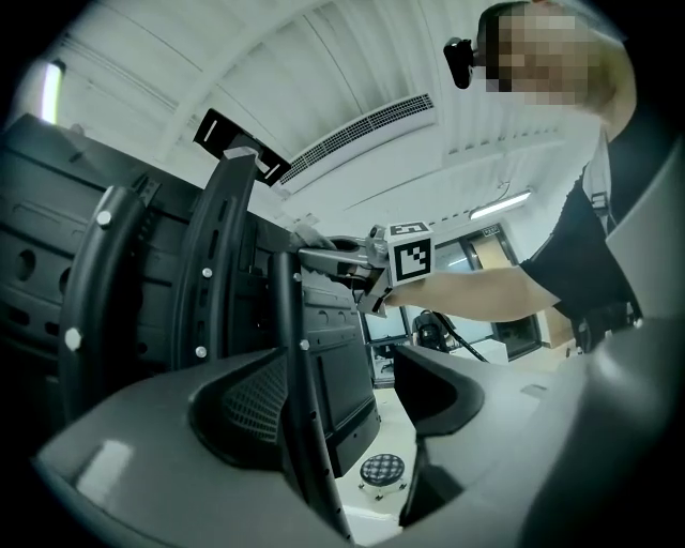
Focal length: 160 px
In the depth comparison of the point at <303, 396> and the point at <256, 334>, the closer one is the point at <303, 396>.
The distance between the lens and the thin black bar at <291, 352> is 7.2 in.
Of the point at <273, 386> and the point at <402, 154>, the one sitting further away is the point at <402, 154>.
distance from the thin black bar at <291, 352> to the point at <256, 334> is roughly 2.2 in
Measured from the camera, the closer of the point at <367, 226> and the point at <419, 130> is the point at <419, 130>.
The distance of the point at <362, 170> from the point at <402, 154> is about 15.1 in.
From where the picture was taken, the point at <362, 170> is about 51.3 in away.
distance from the point at <419, 130> to the point at <273, 386> is roughly 62.5 in
